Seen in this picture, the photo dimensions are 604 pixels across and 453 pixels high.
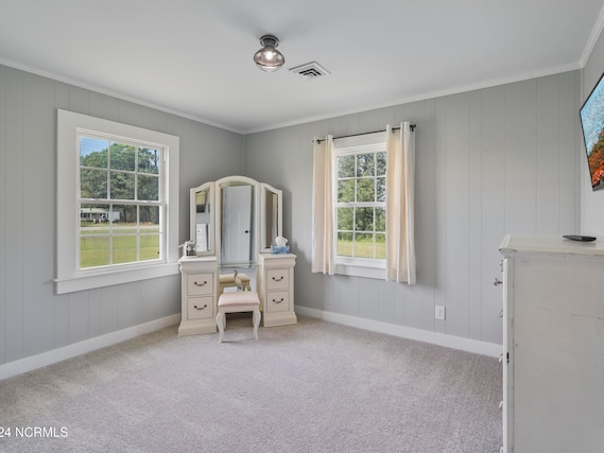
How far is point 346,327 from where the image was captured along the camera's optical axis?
11.8ft

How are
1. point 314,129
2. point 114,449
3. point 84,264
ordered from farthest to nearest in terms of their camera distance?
1. point 314,129
2. point 84,264
3. point 114,449

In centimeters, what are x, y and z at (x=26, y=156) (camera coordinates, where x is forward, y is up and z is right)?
(264, 57, -223)

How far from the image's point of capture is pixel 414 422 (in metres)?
1.92

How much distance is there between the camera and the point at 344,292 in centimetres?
373

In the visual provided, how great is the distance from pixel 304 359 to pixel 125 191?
2464 millimetres

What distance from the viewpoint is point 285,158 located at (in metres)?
4.18

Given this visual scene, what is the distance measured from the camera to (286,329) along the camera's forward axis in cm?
356

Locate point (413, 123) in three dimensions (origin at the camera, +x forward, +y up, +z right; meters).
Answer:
(3.17, 1.04, 1.13)

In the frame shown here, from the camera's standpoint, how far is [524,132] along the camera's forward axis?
2637 millimetres

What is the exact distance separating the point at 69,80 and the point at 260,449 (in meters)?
3.28

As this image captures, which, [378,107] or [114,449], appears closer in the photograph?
[114,449]

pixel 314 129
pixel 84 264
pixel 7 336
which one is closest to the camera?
pixel 7 336

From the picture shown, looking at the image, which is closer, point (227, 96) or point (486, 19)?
point (486, 19)

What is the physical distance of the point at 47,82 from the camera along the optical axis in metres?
2.74

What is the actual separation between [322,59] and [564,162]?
6.89 feet

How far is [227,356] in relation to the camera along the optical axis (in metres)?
2.87

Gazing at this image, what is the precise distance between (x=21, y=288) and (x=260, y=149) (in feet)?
9.57

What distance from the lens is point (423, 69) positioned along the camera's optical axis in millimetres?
2585

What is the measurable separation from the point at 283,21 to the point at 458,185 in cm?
207

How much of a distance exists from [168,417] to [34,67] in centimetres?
287

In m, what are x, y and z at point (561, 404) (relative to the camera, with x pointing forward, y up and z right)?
(1.03, -0.60, 0.87)
